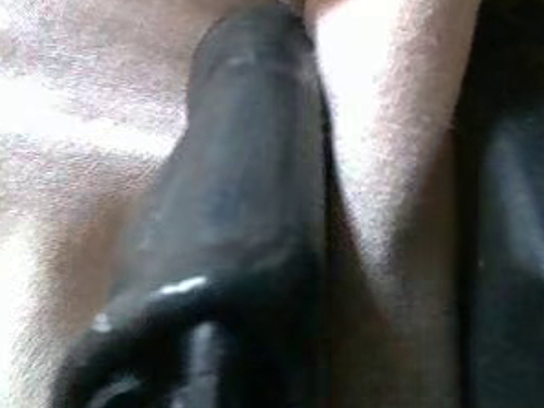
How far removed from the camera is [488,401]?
6.1cm

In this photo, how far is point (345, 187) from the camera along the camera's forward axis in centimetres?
6.1

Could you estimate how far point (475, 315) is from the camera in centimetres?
6.1

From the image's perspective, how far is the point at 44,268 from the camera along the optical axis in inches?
3.71

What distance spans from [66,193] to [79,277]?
10mm

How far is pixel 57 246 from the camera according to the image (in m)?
0.094

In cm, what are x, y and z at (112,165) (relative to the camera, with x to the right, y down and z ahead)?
(-1.9, -0.5, 9.1)

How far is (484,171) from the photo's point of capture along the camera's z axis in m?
0.058

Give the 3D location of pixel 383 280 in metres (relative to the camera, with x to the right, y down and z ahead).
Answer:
(0.009, 0.006, 0.061)

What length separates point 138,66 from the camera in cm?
9.1

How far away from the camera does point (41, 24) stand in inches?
3.67

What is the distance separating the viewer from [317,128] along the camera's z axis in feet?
0.203

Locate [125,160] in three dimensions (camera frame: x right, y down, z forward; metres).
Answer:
(-0.017, -0.005, 0.091)

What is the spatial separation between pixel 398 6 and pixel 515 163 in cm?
1.5
